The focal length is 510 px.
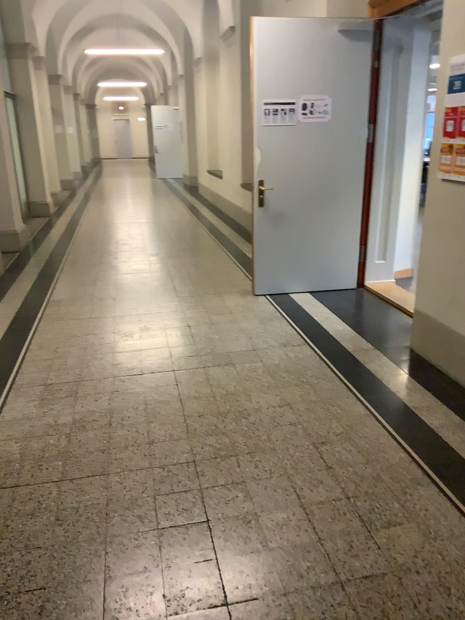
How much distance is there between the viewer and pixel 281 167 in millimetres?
4543

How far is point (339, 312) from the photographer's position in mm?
4391

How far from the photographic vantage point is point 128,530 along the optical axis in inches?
79.4

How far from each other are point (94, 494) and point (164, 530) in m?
0.40

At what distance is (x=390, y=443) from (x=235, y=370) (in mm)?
1155

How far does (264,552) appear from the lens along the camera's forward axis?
190 cm

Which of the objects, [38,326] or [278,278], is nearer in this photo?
[38,326]

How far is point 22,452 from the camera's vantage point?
2.53 m

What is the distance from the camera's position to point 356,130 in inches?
179

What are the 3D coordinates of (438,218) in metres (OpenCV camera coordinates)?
(1.30, -0.54, 3.23)

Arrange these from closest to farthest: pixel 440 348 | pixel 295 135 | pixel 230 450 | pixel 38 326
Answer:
pixel 230 450 → pixel 440 348 → pixel 38 326 → pixel 295 135

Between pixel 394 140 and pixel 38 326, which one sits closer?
pixel 38 326

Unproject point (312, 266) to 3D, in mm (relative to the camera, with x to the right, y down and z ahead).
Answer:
(769, -350, 4883)

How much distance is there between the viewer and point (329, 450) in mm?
2502

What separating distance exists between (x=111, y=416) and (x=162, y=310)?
5.76 ft

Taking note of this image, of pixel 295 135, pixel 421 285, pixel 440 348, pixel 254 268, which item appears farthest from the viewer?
pixel 254 268

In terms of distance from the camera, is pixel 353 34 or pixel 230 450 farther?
pixel 353 34

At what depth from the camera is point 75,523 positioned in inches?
81.1

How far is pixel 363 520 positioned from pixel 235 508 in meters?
0.52

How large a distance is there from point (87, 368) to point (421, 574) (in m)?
2.36

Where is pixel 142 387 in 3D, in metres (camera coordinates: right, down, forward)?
(-0.55, 0.52, 3.16)

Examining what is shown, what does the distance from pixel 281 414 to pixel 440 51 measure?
2363 millimetres

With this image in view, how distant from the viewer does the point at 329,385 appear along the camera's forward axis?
10.4 feet
